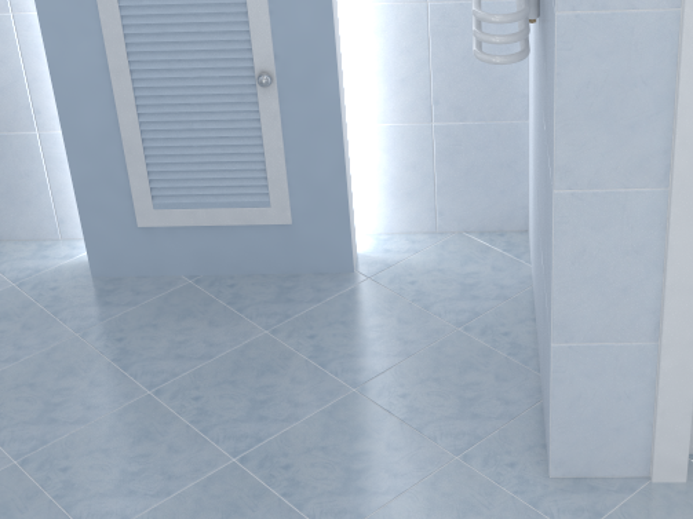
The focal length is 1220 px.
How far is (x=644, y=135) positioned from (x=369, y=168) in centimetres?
129

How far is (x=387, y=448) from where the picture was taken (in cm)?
261

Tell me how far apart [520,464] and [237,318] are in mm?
879

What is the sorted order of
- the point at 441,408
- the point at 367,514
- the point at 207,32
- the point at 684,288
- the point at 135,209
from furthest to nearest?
the point at 135,209
the point at 207,32
the point at 441,408
the point at 367,514
the point at 684,288

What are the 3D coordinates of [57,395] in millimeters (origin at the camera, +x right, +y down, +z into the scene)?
(-660, 311, 2863)

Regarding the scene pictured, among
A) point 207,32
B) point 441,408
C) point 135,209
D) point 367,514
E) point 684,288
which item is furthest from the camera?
point 135,209

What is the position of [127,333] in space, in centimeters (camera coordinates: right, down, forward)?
(-54, 18, 306)

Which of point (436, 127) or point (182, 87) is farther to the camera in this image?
point (436, 127)

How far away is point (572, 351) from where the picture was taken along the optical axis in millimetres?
2322

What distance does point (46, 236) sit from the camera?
3.48 metres

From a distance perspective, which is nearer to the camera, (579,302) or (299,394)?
(579,302)

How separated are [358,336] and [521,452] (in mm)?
571

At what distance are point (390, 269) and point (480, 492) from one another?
888mm

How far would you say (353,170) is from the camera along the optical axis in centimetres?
329

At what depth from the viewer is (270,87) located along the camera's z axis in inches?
116

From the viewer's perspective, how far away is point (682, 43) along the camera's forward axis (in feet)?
6.44

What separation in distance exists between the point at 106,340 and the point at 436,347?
808 millimetres

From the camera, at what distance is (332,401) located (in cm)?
276

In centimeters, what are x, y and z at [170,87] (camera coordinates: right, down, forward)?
(-43, -42, 299)

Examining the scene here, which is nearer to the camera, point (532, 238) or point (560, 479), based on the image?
point (560, 479)

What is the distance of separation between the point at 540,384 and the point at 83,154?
1.28 meters

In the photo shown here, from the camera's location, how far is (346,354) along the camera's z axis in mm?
2913

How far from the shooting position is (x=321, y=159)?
305 cm
